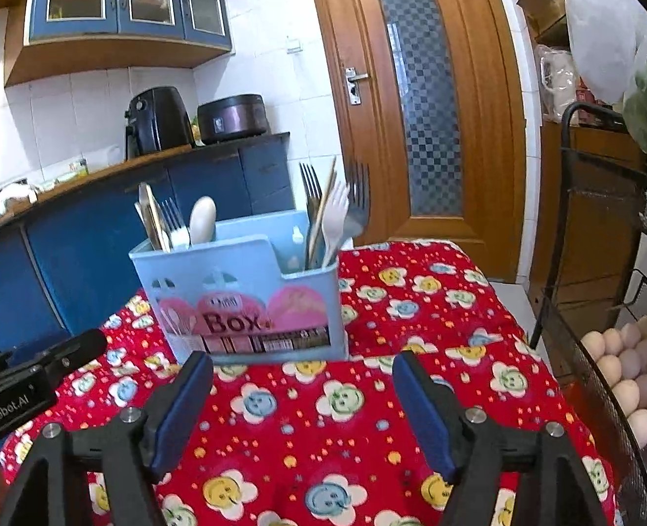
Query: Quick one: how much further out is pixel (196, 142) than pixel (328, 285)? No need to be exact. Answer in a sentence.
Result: My estimate is 101 centimetres.
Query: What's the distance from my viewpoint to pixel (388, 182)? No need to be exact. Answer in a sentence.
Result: I'd say 134 centimetres.
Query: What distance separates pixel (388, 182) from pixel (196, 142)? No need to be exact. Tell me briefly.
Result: 92 centimetres or so.
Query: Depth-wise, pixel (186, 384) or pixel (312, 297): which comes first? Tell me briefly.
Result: Looks like pixel (186, 384).
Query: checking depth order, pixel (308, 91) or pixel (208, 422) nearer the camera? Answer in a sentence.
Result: Pixel (208, 422) is nearer.
